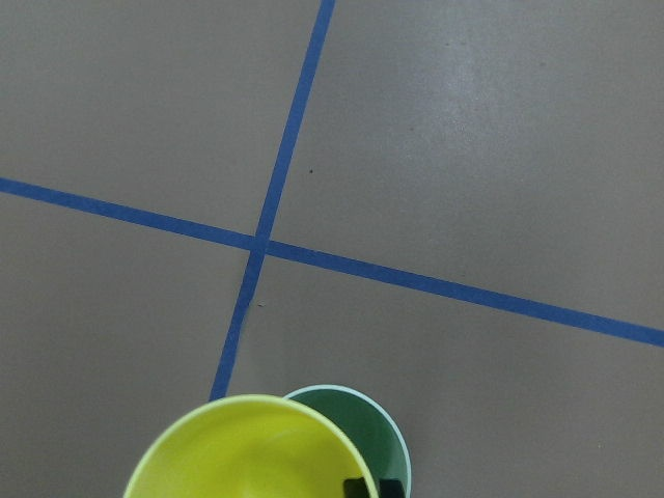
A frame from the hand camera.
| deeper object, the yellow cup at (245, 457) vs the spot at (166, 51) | spot at (166, 51) |
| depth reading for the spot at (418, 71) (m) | 0.333 |
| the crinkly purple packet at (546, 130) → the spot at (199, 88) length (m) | not in frame |
